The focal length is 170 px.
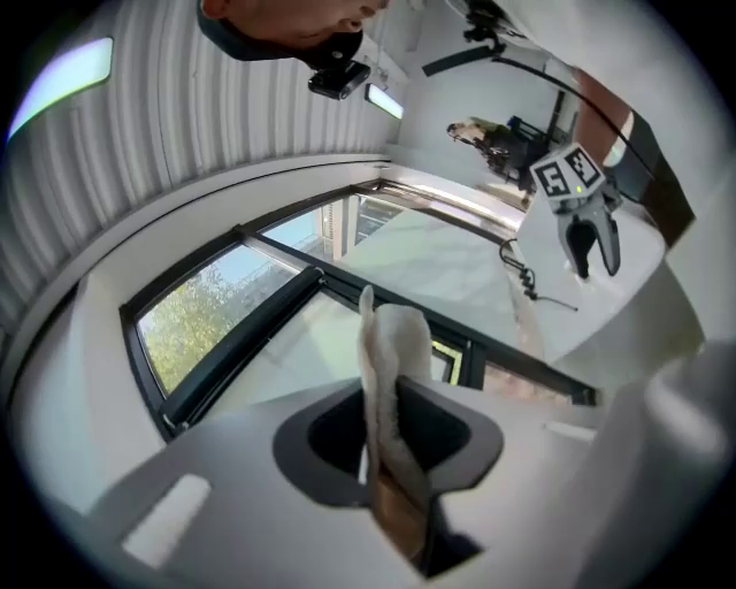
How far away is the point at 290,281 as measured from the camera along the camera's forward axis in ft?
2.332

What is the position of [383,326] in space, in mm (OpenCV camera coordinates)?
(7, 23, 110)

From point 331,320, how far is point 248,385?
0.399 meters

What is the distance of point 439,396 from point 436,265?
1.091 metres

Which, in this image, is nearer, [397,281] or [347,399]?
[347,399]

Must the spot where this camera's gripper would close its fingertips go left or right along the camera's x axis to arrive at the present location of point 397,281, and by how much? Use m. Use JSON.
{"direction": "right", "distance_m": 0.125}

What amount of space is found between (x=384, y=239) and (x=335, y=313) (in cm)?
70.1

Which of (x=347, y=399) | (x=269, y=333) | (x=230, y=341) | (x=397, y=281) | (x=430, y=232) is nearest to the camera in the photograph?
(x=347, y=399)

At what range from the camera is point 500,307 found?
883 mm

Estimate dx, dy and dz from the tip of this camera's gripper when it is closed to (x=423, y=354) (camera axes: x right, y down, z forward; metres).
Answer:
(0.027, -0.010, 0.001)

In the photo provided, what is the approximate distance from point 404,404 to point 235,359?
2.103ft

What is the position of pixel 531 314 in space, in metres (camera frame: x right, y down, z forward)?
(0.862, 0.130, 0.743)

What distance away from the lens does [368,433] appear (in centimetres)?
8.4

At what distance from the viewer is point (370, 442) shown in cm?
8.5

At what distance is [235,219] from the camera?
1066 mm

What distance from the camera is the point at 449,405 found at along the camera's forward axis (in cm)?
6.2

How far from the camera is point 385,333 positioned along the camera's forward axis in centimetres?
10.7

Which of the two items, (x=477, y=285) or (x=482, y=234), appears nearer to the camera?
(x=477, y=285)

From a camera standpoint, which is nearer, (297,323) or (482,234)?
(297,323)

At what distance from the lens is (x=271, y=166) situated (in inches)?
47.47

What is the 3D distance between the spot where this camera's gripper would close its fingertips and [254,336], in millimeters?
623

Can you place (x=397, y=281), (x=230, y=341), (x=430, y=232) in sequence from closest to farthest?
1. (x=230, y=341)
2. (x=397, y=281)
3. (x=430, y=232)

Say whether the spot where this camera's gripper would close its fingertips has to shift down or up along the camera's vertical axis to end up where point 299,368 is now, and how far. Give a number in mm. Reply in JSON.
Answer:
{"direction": "down", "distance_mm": 225}

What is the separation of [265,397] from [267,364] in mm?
121

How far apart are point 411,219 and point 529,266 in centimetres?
104.3

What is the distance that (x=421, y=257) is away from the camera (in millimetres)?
1112

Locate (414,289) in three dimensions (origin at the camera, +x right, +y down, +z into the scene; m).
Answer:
(0.221, -0.007, 0.900)
